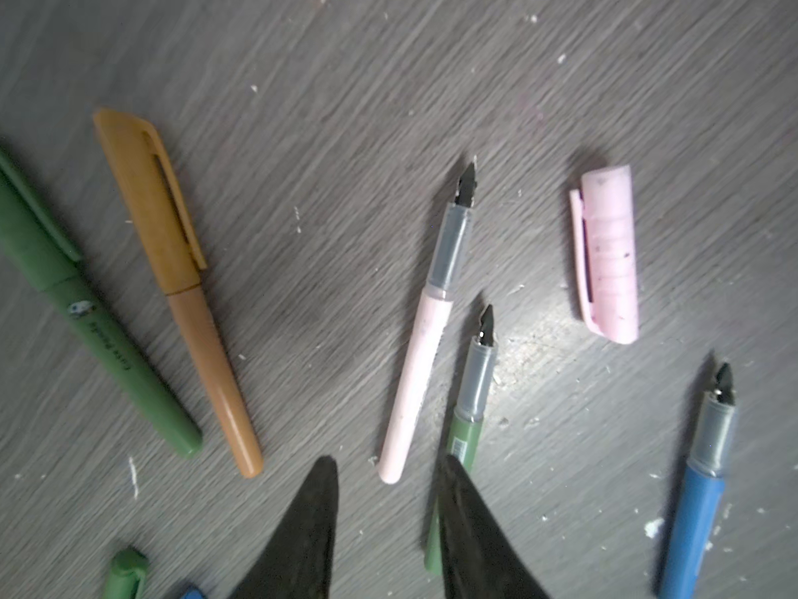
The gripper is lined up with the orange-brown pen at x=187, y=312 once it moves 2.8 inches to the left and 1.0 inches up.
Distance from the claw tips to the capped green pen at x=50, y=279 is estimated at 5.3 inches.
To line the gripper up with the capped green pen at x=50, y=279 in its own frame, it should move 4.7 inches to the left and 1.4 inches up.
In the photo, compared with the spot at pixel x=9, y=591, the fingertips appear higher.
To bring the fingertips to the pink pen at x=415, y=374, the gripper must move 0.5 inches to the right, 0.1 inches up and 1.5 inches forward.
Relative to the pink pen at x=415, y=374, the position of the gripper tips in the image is lower.
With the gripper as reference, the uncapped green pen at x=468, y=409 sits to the right.
